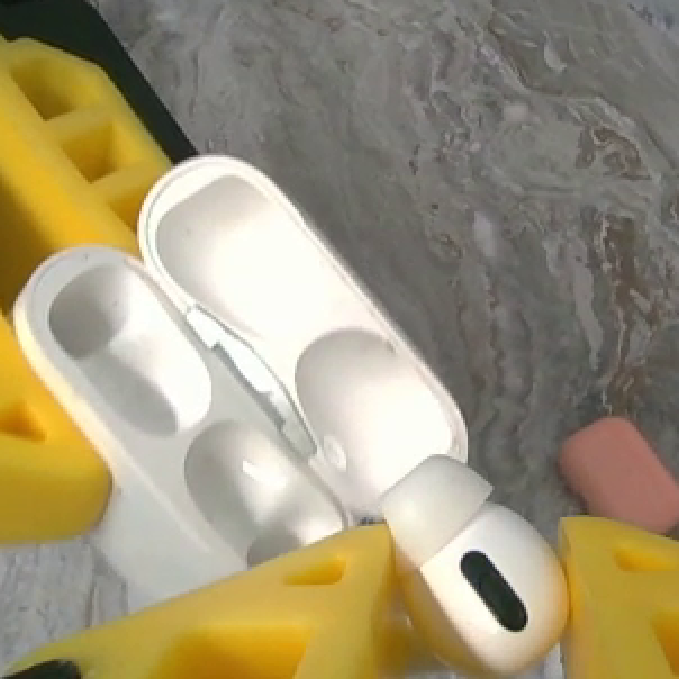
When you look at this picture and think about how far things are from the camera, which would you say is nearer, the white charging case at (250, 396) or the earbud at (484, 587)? The nearer one is the earbud.
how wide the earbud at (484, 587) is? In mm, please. It measures about 15 millimeters.
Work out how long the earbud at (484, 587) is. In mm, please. around 22 millimeters
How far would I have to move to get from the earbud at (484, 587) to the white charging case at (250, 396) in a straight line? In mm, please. The distance is about 43 millimeters.
